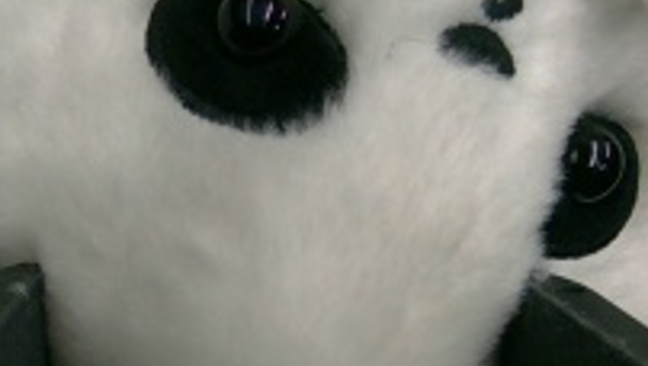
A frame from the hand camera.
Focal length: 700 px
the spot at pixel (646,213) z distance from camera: 4 inches
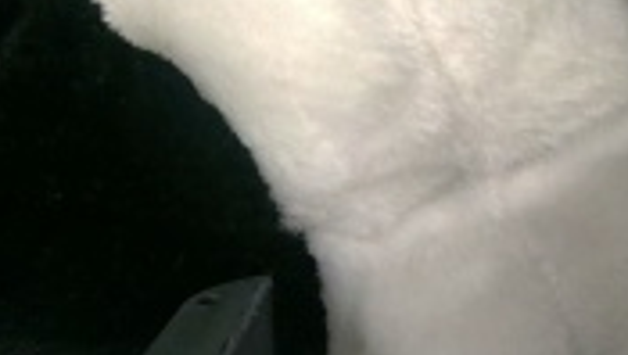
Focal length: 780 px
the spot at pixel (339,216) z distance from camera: 4 inches
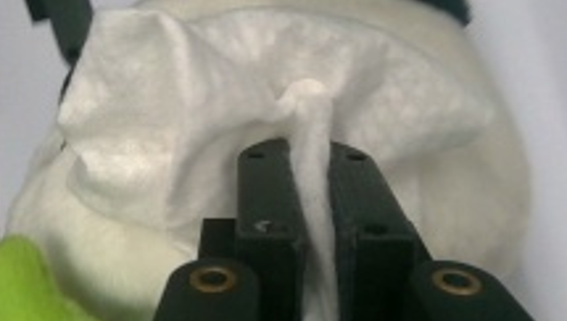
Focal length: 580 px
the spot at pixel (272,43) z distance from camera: 4 inches
